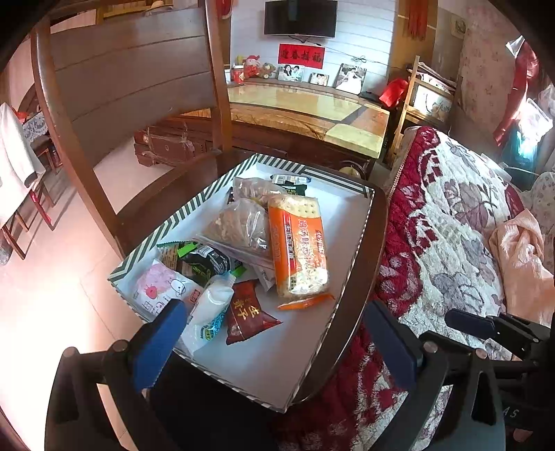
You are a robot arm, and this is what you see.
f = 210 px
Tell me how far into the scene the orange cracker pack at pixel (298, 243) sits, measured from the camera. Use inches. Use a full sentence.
Measured from the camera, the orange cracker pack at pixel (298, 243) is 8.1 in away.
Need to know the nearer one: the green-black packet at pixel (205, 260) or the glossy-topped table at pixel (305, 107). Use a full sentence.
Between the green-black packet at pixel (205, 260) and the glossy-topped table at pixel (305, 107), the one more in the foreground is the green-black packet.
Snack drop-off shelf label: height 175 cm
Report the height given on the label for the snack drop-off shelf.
The label gives a height of 175 cm.
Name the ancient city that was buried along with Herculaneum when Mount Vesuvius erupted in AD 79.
The ancient city of Pompeii was buried in that eruption.
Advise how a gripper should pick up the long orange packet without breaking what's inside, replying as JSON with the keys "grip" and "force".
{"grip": "close the fingers gently across the packet's narrow width near its middle", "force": "light"}
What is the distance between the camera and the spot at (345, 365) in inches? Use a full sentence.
The image puts the spot at (345, 365) at a depth of 7.6 in.
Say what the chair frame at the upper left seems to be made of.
The chair frame seems to be made of dark, polished wood.
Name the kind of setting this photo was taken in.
A furnished room in a home
